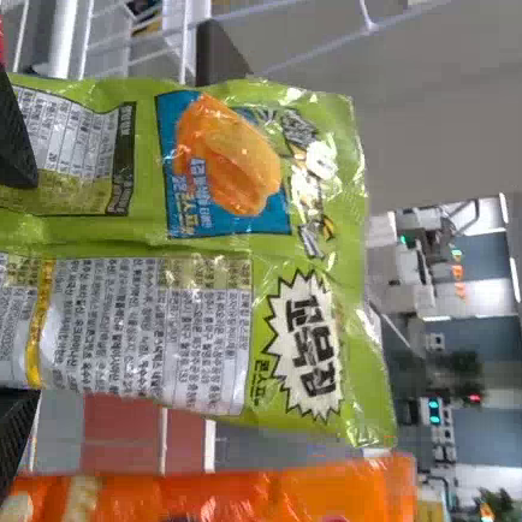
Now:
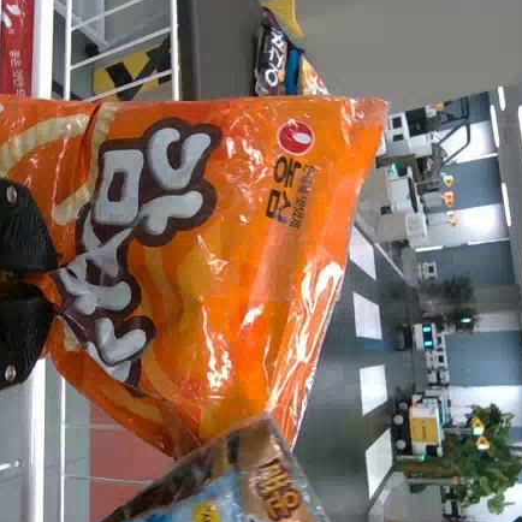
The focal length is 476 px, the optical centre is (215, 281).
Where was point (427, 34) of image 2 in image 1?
[441, 141]
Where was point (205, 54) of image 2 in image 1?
hidden
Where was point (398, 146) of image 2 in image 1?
[408, 219]
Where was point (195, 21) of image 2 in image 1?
hidden
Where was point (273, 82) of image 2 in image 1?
hidden
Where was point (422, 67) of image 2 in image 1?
[436, 170]
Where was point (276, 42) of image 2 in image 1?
hidden
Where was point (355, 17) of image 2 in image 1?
[370, 123]
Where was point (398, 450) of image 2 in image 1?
out of view
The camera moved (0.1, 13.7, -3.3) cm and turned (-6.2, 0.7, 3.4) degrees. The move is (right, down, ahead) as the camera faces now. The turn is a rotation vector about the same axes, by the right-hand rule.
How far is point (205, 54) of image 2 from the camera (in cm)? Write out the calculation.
Match in image 1: hidden, so can't triangulate
Estimated depth: about 95.7 cm
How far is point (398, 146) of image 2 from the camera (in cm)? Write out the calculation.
Match in image 1: (408, 219)
Lens distortion: small
Without the rotation = (408, 219) rotated by (6.2, -0.7, -3.4) degrees = (400, 155)
Parallax in y = 155 - 146 = 9 px, too small to triangulate
Estimated depth: about 760.1 cm
